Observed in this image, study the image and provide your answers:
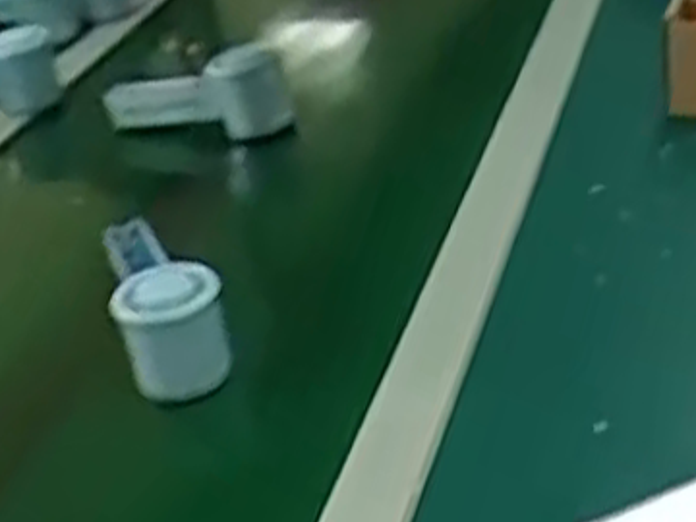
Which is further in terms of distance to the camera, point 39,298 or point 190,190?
point 190,190

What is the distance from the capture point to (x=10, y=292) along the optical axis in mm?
1032

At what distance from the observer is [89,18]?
132.1 cm

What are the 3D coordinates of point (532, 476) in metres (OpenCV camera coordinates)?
(0.144, 0.168, 1.041)

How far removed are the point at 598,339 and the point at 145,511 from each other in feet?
1.395

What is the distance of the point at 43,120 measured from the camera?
1.145 metres

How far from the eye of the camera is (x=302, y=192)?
1179mm

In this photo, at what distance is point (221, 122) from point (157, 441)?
0.263 m

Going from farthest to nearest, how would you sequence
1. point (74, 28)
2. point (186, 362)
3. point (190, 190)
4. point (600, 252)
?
point (74, 28), point (190, 190), point (600, 252), point (186, 362)

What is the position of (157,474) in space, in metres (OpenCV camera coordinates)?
(-0.155, 0.174, 1.096)

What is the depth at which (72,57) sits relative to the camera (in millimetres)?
1358

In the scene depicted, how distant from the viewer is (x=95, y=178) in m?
1.171

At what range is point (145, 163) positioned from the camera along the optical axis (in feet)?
3.760

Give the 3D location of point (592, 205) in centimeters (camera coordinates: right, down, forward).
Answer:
(15.8, -3.6, 86.3)

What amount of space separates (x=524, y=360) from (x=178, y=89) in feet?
1.188

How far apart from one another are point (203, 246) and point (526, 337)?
39.5 cm

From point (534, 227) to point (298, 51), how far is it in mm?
1135

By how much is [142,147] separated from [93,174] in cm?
6.4

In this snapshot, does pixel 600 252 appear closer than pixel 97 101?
Yes

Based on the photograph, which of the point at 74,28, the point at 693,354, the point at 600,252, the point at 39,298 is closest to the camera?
the point at 600,252

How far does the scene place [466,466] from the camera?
1.019 metres

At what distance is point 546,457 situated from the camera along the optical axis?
3.355 ft

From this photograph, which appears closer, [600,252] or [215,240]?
[600,252]
